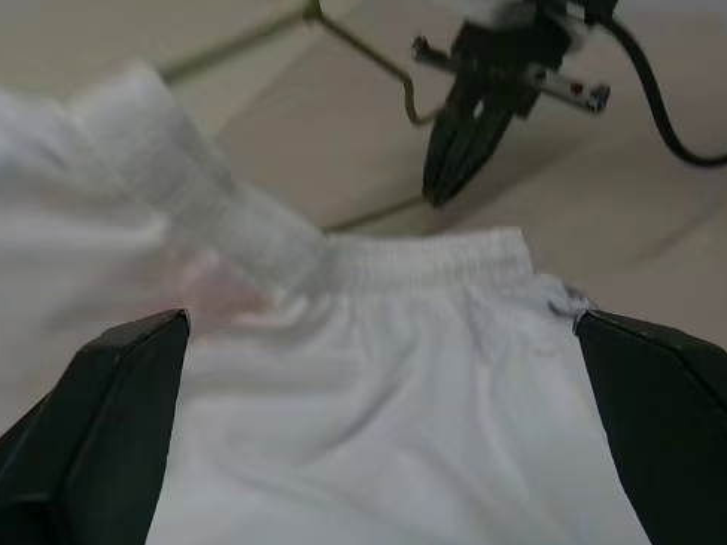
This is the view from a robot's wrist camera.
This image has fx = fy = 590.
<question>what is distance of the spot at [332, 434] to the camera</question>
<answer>241 millimetres</answer>
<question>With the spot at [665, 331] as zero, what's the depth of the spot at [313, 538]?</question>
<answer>119 millimetres</answer>
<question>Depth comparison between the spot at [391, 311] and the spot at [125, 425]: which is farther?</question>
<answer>the spot at [391, 311]</answer>
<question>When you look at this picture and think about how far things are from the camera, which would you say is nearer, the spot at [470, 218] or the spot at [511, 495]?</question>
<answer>the spot at [511, 495]</answer>
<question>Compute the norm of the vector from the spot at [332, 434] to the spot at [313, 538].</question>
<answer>45 millimetres</answer>
